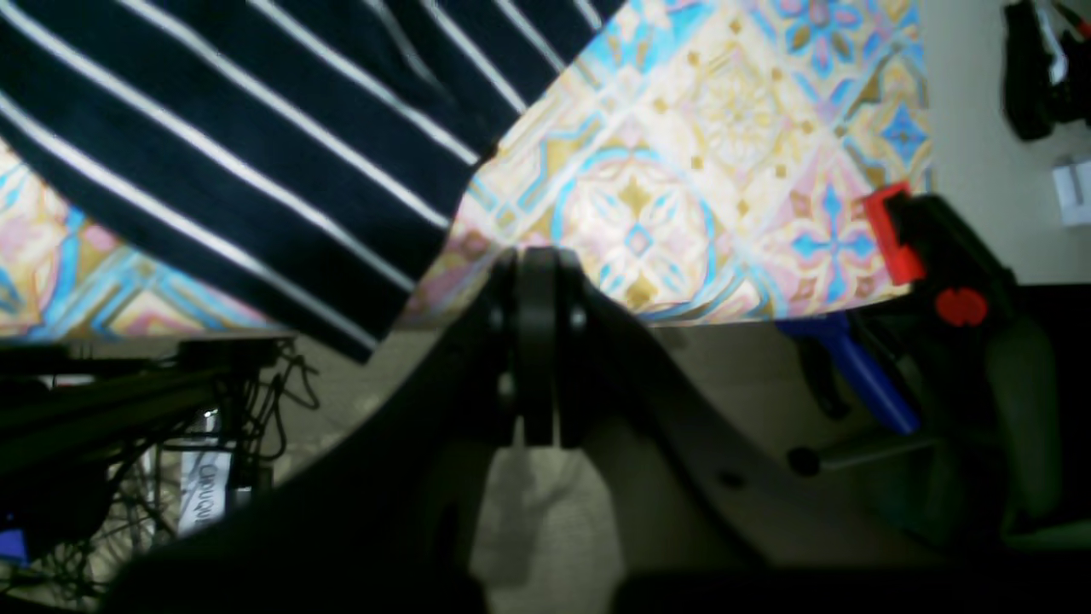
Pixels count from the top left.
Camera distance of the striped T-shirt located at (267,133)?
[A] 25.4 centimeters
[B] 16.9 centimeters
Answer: [B] 16.9 centimeters
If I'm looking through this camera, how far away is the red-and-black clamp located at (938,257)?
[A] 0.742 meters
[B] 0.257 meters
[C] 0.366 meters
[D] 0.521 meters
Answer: [B] 0.257 meters
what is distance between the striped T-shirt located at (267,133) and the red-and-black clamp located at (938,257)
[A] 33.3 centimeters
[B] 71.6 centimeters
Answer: [A] 33.3 centimeters
